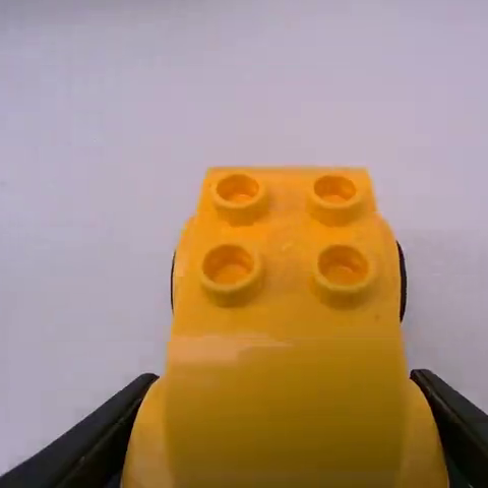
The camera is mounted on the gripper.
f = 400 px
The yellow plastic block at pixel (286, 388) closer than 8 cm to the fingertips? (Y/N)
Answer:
Y.
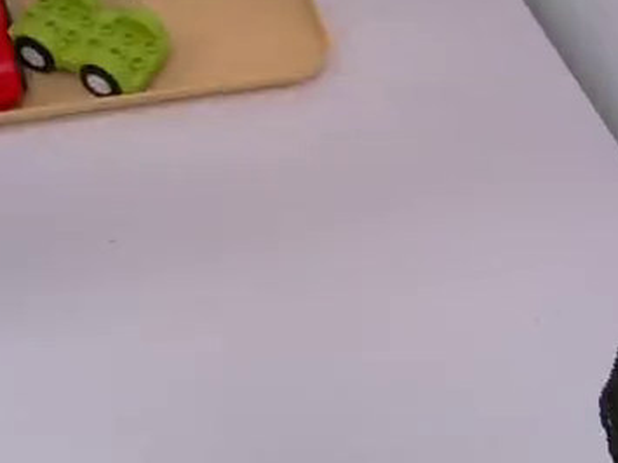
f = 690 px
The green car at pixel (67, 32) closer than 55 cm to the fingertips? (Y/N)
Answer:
Y.
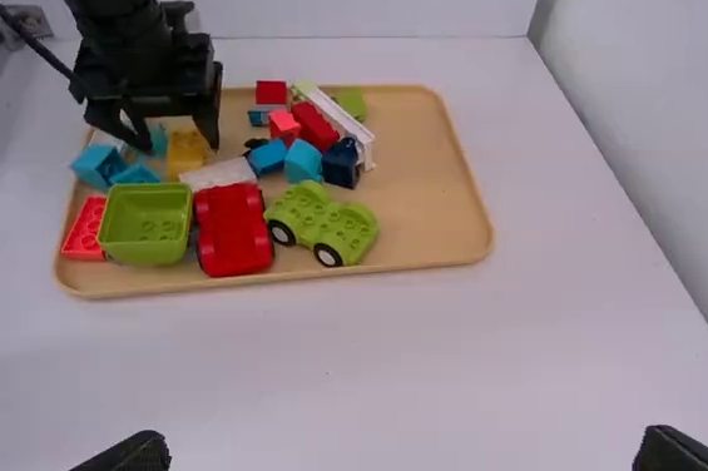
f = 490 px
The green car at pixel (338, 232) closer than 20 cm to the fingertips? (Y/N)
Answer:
N.
